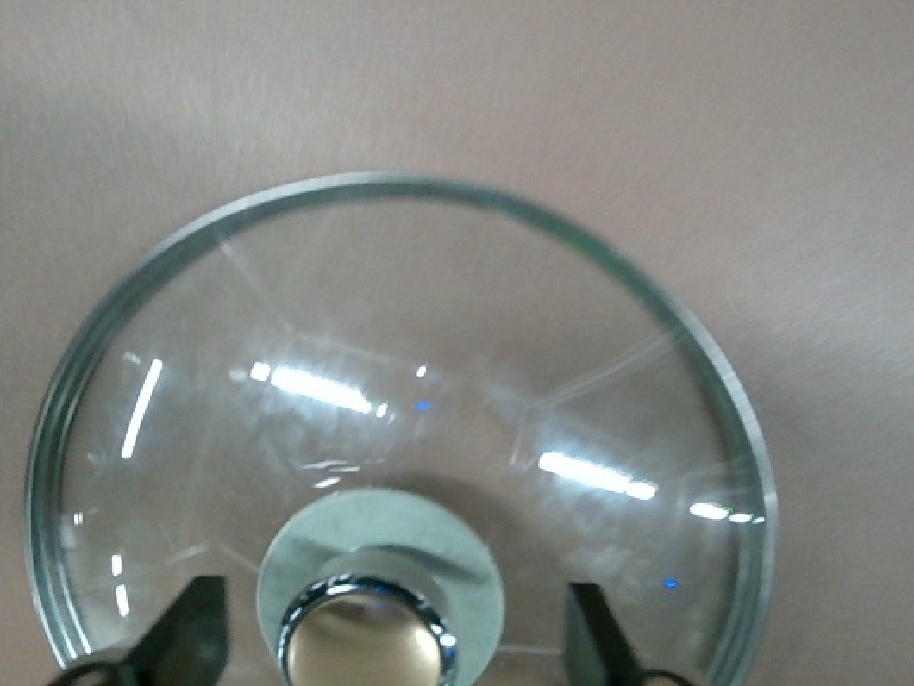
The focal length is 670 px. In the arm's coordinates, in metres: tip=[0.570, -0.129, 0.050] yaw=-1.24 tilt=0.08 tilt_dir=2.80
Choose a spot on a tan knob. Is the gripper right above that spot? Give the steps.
Tan knob: at (369, 650)
Where the gripper would land: (396, 625)
Offset right in the picture: about -0.006 m
Offset up in the picture: about -0.001 m
Picture right, in the arm's axes = (cos(yaw), sin(yaw)) = (cos(-1.24), sin(-1.24)) = (0.325, -0.946)
Picture up, in the arm's axes = (-sin(yaw), cos(yaw)) = (0.946, 0.325)
Move = offset right * picture right + offset up * picture up = -0.006 * (0.325, -0.946) + (-0.001) * (0.946, 0.325) = (-0.003, 0.005) m
Target = tip + move = (0.570, -0.129) + (-0.003, 0.005) = (0.567, -0.124) m
Length of the move = sqrt((-0.003)^2 + 0.005^2) = 0.006 m
Lined up (within 0.02 m)? 0.006 < 0.02, so yes
